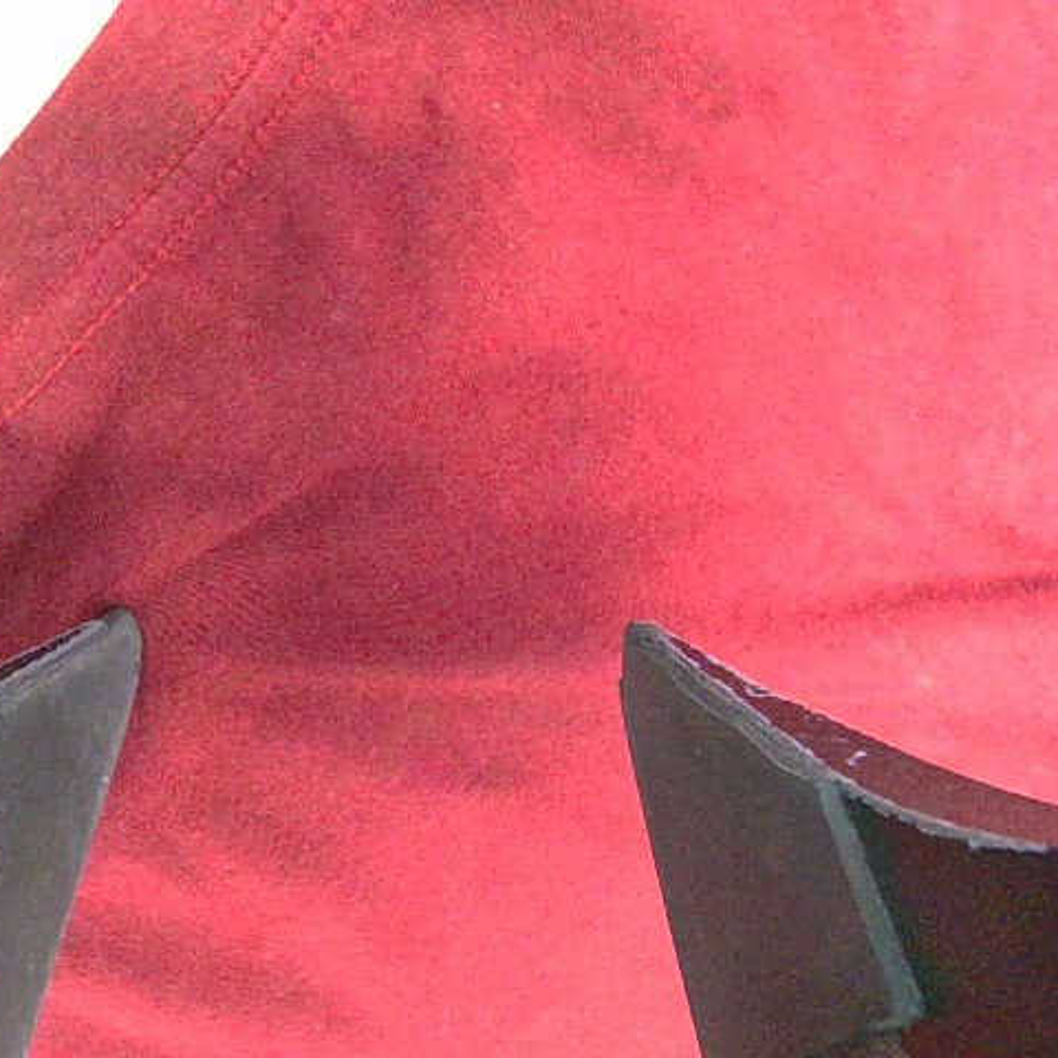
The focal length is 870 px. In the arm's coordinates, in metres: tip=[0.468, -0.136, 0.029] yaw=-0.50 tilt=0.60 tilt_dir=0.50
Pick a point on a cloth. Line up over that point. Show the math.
Cloth: at (585, 331)
Where the gripper would land: (357, 618)
Gap right in the picture ≈ 0.043 m
Gap up in the picture ≈ 0.049 m
Picture right, in the arm's axes = (cos(yaw), sin(yaw)) = (cos(-0.50), sin(-0.50)) = (0.878, -0.479)
Picture up, in the arm's axes = (-sin(yaw), cos(yaw)) = (0.479, 0.878)
Move = gap right * picture right + gap up * picture up = 0.043 * (0.878, -0.479) + 0.049 * (0.479, 0.878) = (0.061, 0.022) m
New position = tip + move = (0.468, -0.136) + (0.061, 0.022) = (0.529, -0.114) m
Length of the move = sqrt(0.061^2 + 0.022^2) = 0.065 m
Lined up to begin with (within 0.02 m)? 0.065 >= 0.02, so no
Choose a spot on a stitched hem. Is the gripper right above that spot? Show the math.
Stitched hem: at (34, 331)
Where the gripper would land: (357, 618)
Gap right in the picture ≈ -0.048 m
Gap up in the picture ≈ 0.052 m
Picture right, in the arm's axes = (cos(yaw), sin(yaw)) = (cos(-0.50), sin(-0.50)) = (0.878, -0.479)
Picture up, in the arm's axes = (-sin(yaw), cos(yaw)) = (0.479, 0.878)
Move = gap right * picture right + gap up * picture up = -0.048 * (0.878, -0.479) + 0.052 * (0.479, 0.878) = (-0.017, 0.069) m
New position = tip + move = (0.468, -0.136) + (-0.017, 0.069) = (0.451, -0.067) m
Length of the move = sqrt((-0.017)^2 + 0.069^2) = 0.071 m
Lined up (within 0.02 m)? 0.071 >= 0.02, so no
